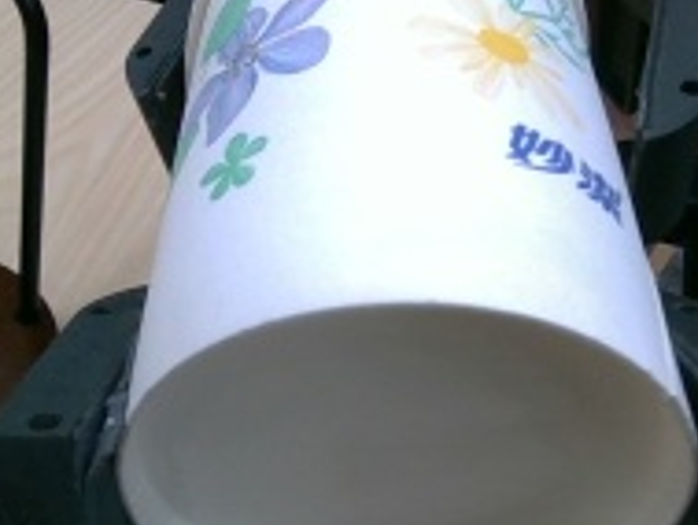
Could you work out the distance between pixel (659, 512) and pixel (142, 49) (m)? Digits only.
0.11

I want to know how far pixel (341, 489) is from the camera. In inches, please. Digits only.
3

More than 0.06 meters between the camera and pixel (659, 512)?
yes

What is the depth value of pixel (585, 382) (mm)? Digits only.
63

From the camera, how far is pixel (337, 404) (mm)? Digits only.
65

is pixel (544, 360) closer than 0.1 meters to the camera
yes

